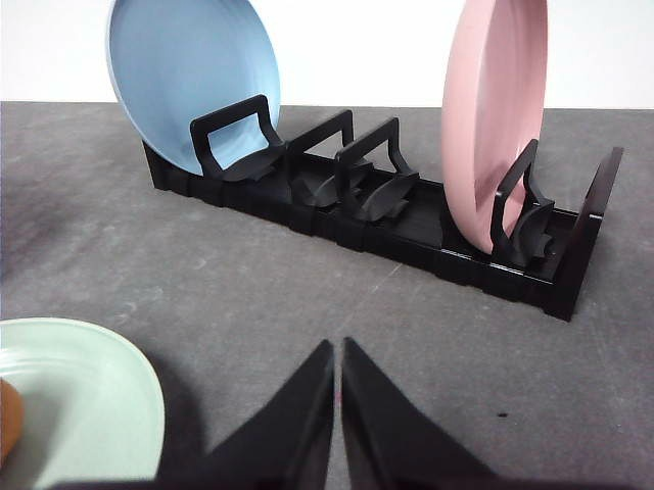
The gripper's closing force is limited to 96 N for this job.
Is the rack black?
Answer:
Yes, it is black.
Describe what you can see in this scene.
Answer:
A black rack with several slots stands on a dark grey surface, holding a blue plate on the left and a pink plate on the right. A pale green plate with an orange-brown item on it is partly visible at the lower left. Dark gripper fingers reach in from the bottom edge.
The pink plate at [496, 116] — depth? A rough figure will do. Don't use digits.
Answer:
Thirty-seven centimetres
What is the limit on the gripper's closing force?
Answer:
The closing force is limited to 96 N.
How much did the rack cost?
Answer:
The photo can't tell me that.
